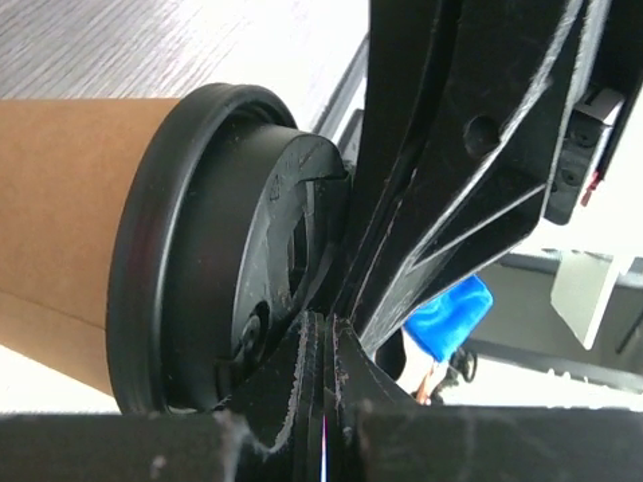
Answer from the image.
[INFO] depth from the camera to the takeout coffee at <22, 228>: 0.098 meters
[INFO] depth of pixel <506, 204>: 0.151 meters
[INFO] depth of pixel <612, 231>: 0.381 meters
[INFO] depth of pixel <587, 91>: 0.138 meters
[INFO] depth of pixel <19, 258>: 0.098 meters
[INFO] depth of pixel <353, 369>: 0.098 meters
